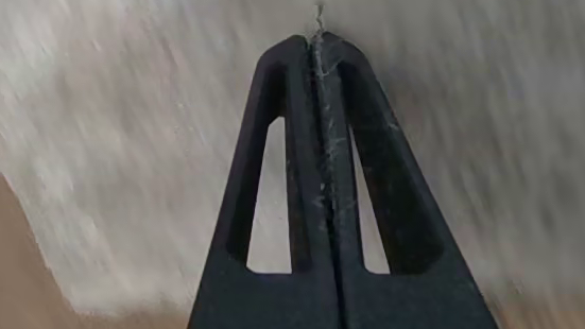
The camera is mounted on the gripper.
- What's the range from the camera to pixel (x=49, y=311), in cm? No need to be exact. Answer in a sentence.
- The distance from the camera to pixel (x=49, y=311) is 33 centimeters.
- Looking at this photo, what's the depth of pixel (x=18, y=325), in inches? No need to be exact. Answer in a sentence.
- Along the camera's viewing axis, pixel (x=18, y=325) is 14 inches out.
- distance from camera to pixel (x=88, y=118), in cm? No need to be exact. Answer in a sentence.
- Relative to the camera, pixel (x=88, y=118) sits at a depth of 21 centimeters.
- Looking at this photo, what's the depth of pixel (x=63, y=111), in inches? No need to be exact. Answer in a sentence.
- The distance from the camera to pixel (x=63, y=111) is 9 inches.
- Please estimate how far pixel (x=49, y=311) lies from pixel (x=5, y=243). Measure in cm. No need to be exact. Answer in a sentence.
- distance from pixel (x=49, y=311) to pixel (x=5, y=243) is roughly 4 centimeters
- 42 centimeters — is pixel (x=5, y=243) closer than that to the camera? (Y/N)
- Y.
